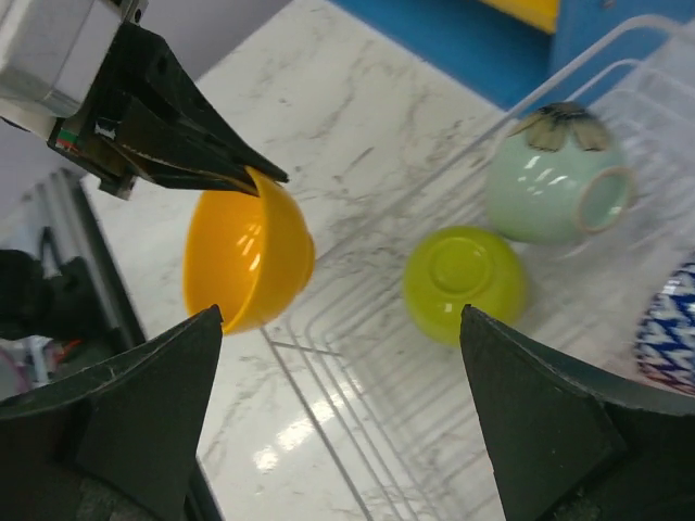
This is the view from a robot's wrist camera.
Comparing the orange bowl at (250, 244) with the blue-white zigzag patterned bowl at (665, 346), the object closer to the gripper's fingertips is the orange bowl.
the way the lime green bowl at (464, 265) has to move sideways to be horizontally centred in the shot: left.
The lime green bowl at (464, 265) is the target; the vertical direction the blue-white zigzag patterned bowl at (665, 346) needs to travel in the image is up.
